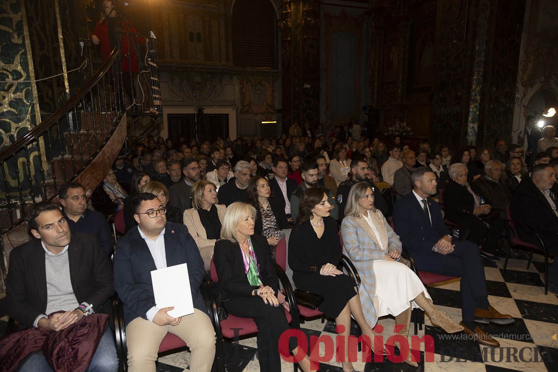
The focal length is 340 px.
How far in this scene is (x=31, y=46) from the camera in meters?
4.05

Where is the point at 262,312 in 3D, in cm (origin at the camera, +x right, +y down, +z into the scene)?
(-12, 90, 242)

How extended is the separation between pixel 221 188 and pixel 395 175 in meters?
2.99

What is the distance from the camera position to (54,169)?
4.18m

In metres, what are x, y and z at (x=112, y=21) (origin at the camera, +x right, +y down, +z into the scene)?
(-2.86, -2.83, 5.85)

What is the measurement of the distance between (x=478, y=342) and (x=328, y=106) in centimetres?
1414

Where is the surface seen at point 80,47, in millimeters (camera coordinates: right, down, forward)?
(-3007, -2100, 5148)

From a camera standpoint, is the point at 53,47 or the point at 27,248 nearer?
the point at 27,248

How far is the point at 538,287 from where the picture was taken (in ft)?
12.7

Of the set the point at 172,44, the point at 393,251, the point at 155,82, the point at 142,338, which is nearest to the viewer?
the point at 142,338

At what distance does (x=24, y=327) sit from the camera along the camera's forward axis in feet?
8.45

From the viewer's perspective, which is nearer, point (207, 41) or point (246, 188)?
point (246, 188)

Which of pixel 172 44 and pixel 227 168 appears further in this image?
pixel 172 44

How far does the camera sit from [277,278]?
276 centimetres

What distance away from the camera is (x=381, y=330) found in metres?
3.15

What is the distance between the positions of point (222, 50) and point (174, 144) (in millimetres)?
4520

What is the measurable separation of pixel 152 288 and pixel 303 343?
1200 millimetres

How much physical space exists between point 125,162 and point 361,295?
5.46m

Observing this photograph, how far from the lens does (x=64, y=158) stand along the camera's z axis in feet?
14.2

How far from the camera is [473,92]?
287 inches

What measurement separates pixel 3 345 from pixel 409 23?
49.9 ft

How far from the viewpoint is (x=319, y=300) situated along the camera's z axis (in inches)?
98.7

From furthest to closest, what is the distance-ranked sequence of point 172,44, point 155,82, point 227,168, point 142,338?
1. point 172,44
2. point 155,82
3. point 227,168
4. point 142,338
